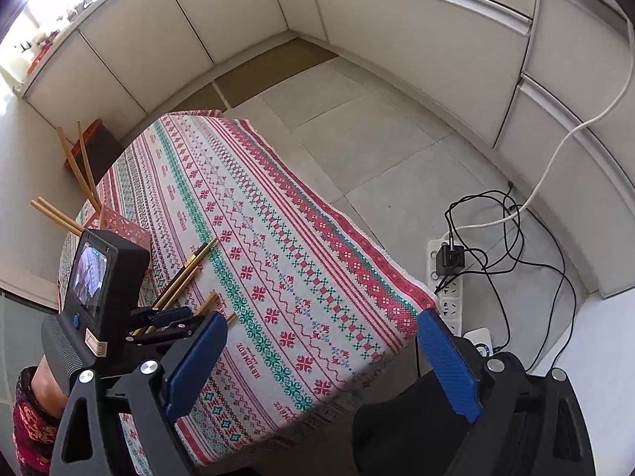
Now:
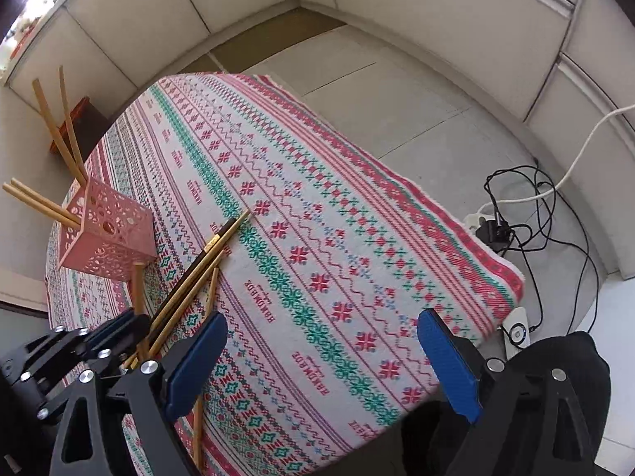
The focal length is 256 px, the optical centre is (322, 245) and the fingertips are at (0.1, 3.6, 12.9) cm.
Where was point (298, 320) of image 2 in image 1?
[242, 320]
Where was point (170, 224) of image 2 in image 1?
[163, 244]
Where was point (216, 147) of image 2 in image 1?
[199, 185]
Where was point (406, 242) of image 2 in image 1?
[322, 264]
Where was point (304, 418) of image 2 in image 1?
[242, 396]
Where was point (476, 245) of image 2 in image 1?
[392, 268]
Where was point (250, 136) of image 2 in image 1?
[224, 178]
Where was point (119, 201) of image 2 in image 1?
[125, 225]
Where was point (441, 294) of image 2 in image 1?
[347, 307]
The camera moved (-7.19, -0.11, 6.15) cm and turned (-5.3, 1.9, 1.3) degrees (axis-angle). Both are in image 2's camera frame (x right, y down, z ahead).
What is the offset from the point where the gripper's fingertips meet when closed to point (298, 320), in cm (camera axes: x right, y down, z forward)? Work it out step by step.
Same point in image 1: (242, 320)
Lens distortion: too large to triangulate
Depth by eye ≈ 19.1 cm
Right of the camera ≈ -1.9 cm
Down from the camera ≈ 5.8 cm
From the fingertips = (right, down, depth) − fingertips = (-1.9, 5.8, 19.1) − (0.1, 3.6, 12.9) = (-2.0, 2.2, 6.2) cm
Between the fingers? no
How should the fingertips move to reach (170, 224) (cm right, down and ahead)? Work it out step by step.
Same point in image 1: (163, 244)
Lens distortion: too large to triangulate
Depth by eye ≈ 24.5 cm
Right of the camera ≈ -16.8 cm
Down from the camera ≈ -2.3 cm
From the fingertips = (right, down, depth) − fingertips = (-16.8, -2.3, 24.5) − (0.1, 3.6, 12.9) = (-16.9, -5.9, 11.6) cm
Between the fingers? no
